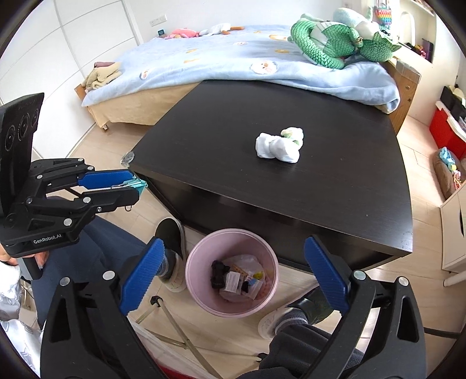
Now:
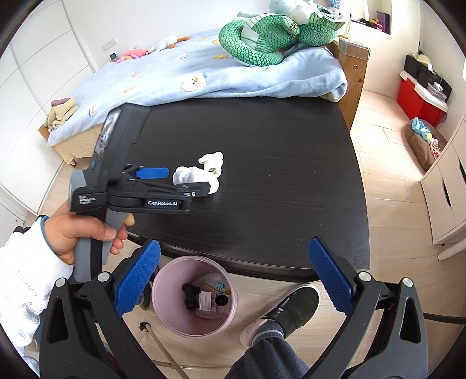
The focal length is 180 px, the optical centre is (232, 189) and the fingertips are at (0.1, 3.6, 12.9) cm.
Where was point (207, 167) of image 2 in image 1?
[291, 138]
